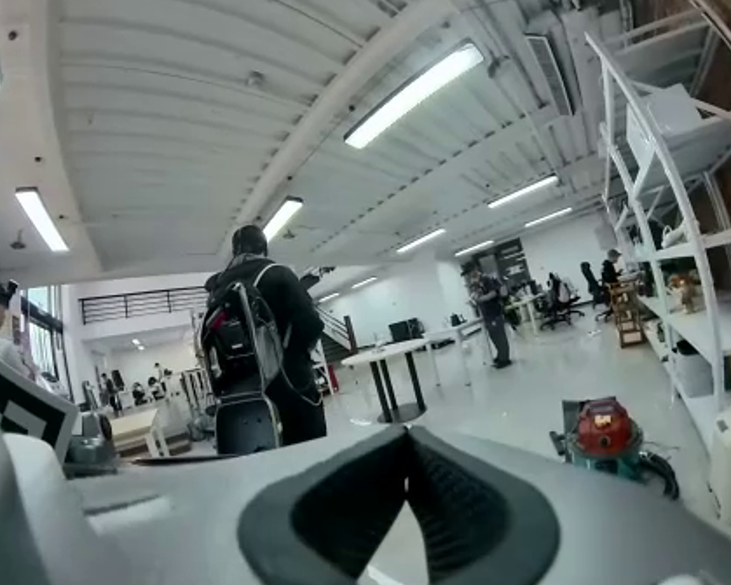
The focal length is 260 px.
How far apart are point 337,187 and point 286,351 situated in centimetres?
272.0

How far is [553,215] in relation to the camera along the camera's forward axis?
420.5cm

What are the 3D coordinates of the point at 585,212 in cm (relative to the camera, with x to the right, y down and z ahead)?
(443.5, -170.4, 411.5)

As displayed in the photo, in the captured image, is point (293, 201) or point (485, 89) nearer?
point (485, 89)

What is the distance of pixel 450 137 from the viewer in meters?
2.678

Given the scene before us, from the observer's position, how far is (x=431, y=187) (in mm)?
3419

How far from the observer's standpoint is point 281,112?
1.949m

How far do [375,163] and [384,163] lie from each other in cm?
11.3

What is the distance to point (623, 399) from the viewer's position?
1303 mm

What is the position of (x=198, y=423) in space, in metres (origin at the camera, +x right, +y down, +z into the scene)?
(-2.624, 1.961, 3.531)

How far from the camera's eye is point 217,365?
112.3 cm

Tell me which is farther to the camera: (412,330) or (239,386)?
(412,330)

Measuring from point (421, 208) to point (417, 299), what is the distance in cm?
178.1

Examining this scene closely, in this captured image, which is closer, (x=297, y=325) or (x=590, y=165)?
(x=297, y=325)

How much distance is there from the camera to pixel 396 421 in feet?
8.283

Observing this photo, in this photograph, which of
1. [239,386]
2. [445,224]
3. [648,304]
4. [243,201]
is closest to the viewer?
[239,386]

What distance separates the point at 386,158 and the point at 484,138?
1.232 metres

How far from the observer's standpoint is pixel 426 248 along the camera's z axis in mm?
5024

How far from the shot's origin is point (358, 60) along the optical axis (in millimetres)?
1468

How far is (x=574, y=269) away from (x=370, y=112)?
5058mm

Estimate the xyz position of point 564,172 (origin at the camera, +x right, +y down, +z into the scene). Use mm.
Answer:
(3423, -2180, 3571)

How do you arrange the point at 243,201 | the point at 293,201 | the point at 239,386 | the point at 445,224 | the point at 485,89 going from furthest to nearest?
1. the point at 445,224
2. the point at 243,201
3. the point at 293,201
4. the point at 485,89
5. the point at 239,386

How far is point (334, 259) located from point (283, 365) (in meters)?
3.963
